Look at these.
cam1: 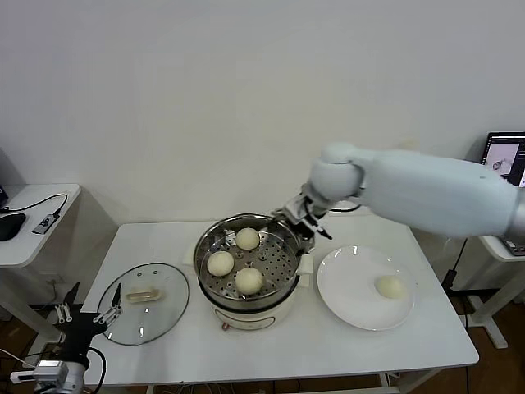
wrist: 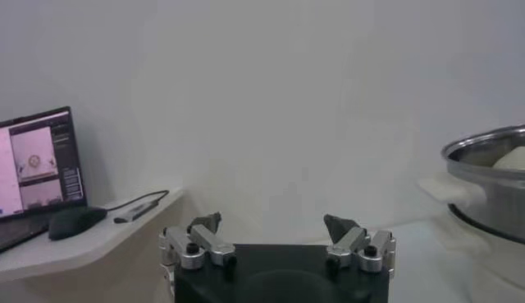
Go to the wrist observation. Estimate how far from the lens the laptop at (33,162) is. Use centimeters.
66.2 centimeters.
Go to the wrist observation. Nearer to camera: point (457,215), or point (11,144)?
Point (457,215).
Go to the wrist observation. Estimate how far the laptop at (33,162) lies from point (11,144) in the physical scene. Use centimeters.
7.7 centimeters.
